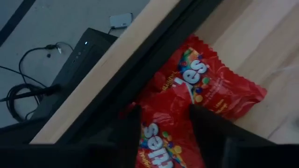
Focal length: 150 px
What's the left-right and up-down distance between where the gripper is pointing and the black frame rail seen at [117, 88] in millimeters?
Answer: left 32 mm / up 19 mm
